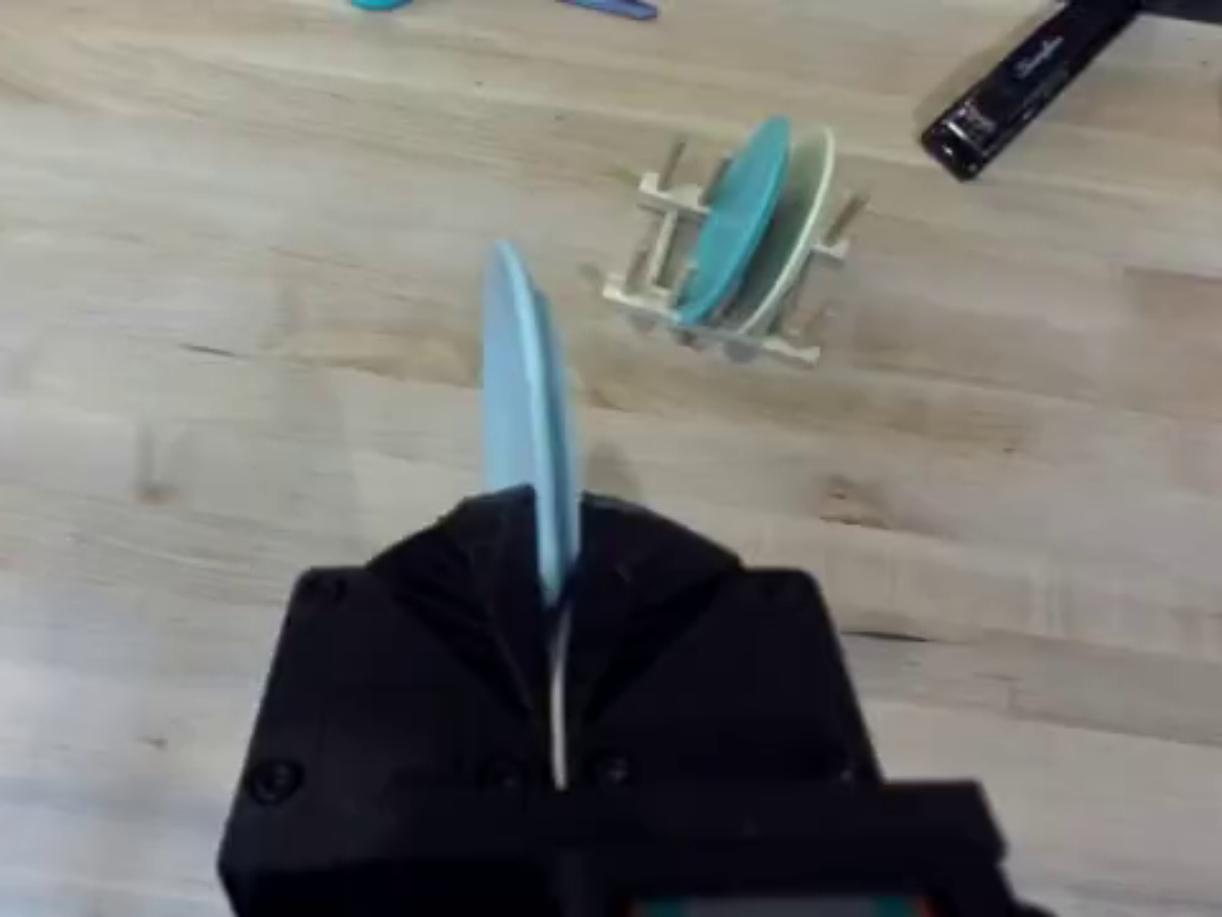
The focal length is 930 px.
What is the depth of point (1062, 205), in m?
0.57
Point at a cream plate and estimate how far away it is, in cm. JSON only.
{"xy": [810, 210], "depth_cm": 42.8}
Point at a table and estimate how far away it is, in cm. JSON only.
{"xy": [105, 332], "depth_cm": 52.4}
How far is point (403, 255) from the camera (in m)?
0.54
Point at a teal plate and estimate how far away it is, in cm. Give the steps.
Position in the image: (744, 217)
Opposite edges: (698, 323), (772, 117)
Size in pixels = sqrt((772 - 698)^2 + (323 - 117)^2) = 219 px
Actual size ≈ 11.2 cm
Distance from the camera = focal length * actual size / size in pixels = 930 * 11.2 / 219 = 47.6 cm
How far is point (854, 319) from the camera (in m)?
0.55
